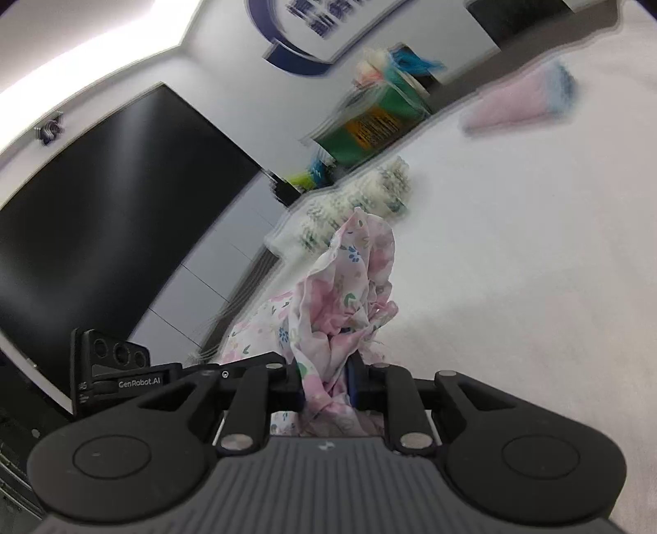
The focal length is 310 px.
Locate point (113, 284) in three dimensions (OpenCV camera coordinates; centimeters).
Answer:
(-142.4, 4.6, 166.2)

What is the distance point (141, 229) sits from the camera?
1891mm

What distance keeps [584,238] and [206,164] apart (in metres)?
2.729

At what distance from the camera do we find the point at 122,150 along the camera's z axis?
1.896 m

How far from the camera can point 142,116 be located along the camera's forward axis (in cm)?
204.9

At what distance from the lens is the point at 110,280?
165.9cm

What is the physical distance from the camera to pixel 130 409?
0.187ft

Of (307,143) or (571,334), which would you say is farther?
(307,143)

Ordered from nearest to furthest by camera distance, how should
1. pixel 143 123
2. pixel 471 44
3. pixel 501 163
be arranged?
pixel 501 163, pixel 471 44, pixel 143 123

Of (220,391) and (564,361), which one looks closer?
(220,391)

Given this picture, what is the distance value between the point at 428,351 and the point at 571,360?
0.107 m

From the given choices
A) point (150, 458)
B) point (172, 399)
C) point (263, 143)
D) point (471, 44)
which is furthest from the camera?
point (263, 143)

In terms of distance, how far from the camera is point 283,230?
623 mm

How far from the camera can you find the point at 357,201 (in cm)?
40.1

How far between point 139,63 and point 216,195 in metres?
1.752

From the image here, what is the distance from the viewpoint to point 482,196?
0.275 meters

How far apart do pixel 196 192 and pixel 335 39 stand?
1773mm

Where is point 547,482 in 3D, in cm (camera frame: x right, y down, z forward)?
(3.8, 3.6, 3.3)

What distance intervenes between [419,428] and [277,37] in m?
3.081

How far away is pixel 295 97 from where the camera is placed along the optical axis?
259.3 cm

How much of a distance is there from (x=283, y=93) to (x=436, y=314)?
304.1 centimetres

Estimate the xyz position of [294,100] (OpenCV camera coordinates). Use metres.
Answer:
(-0.326, -1.741, 2.629)

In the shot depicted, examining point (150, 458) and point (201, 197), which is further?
point (201, 197)
